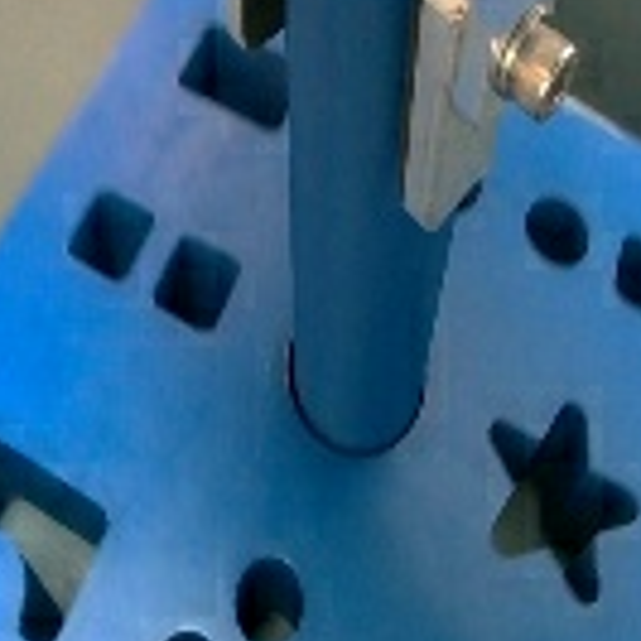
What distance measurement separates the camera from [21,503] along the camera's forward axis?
0.850 ft

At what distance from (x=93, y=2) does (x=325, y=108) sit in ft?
0.844

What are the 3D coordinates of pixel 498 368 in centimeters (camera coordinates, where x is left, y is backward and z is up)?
(-5.6, -24.0, -1.1)

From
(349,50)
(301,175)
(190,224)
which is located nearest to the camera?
(349,50)

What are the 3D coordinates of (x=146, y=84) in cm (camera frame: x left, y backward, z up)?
(6.4, -27.3, 6.6)

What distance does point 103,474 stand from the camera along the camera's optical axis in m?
0.220

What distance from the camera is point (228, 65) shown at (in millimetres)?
294

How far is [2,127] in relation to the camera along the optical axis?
12.72 inches

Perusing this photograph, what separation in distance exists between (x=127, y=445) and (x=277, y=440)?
0.044 metres

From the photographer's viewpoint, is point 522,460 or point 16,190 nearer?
point 522,460

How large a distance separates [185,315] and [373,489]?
0.090 meters

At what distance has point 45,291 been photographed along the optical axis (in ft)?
0.785

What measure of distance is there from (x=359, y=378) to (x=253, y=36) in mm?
76

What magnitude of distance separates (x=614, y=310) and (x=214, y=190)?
13.8 cm

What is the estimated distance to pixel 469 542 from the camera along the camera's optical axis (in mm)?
220

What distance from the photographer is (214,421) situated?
228 millimetres

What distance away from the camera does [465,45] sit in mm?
108

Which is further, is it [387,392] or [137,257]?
[137,257]

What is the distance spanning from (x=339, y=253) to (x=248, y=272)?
0.088m

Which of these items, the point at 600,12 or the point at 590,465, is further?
the point at 600,12

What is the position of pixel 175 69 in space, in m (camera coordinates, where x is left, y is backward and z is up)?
(0.054, -0.276, 0.070)

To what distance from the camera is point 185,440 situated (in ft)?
0.738

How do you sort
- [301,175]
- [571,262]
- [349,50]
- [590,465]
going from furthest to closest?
[571,262]
[590,465]
[301,175]
[349,50]
